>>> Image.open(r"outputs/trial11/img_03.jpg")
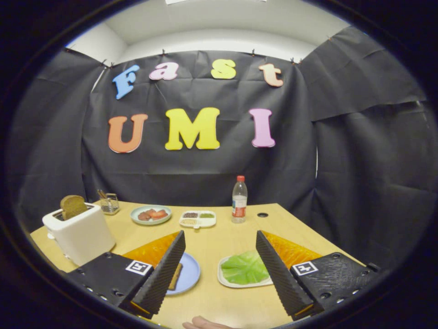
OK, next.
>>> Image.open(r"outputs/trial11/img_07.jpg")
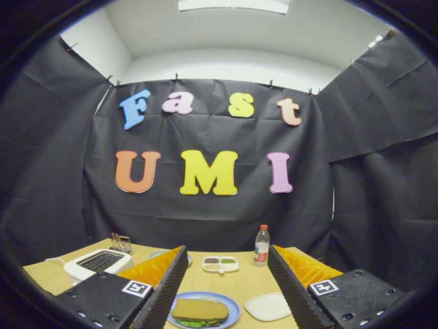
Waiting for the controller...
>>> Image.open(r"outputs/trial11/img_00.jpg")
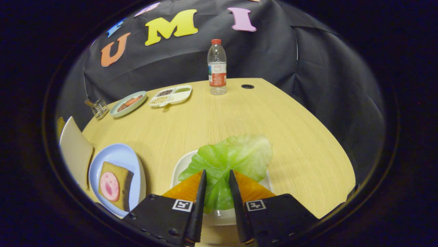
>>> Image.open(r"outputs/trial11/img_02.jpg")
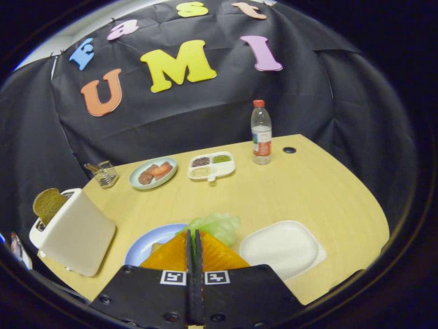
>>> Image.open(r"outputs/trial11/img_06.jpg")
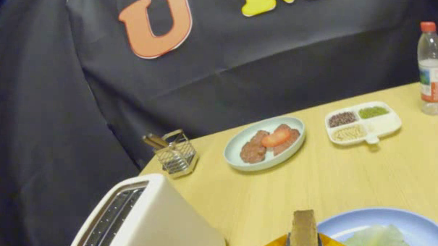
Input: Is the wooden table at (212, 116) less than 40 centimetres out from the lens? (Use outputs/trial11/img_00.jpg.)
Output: Yes
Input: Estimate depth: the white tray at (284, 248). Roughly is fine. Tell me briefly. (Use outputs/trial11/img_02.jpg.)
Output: About 21 centimetres.
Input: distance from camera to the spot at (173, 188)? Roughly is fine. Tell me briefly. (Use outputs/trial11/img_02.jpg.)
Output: 45 centimetres from the camera.
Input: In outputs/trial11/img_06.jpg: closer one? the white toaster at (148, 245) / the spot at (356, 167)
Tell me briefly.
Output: Going with the white toaster at (148, 245).
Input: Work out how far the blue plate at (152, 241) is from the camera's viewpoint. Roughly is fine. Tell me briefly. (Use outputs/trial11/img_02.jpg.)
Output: 24 centimetres, roughly.
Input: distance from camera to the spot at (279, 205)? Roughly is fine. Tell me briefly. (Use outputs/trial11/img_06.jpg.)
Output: 35 centimetres or so.
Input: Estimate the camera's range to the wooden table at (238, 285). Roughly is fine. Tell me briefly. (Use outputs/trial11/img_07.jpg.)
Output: Somewhere near 44 centimetres.
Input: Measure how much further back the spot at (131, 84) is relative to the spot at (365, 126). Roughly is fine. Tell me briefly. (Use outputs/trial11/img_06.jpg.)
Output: 51 centimetres more distance.
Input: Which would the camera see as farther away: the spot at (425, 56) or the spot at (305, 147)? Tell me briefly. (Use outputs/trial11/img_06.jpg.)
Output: The spot at (305, 147) is further.
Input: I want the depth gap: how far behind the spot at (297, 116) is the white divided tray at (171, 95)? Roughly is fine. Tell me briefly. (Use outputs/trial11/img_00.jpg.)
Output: The gap is 11 centimetres.
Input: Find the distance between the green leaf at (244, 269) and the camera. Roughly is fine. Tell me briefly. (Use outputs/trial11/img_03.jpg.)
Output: That's 27 centimetres.
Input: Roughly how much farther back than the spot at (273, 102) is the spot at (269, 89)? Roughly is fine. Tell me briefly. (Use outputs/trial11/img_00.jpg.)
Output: 9 centimetres farther.
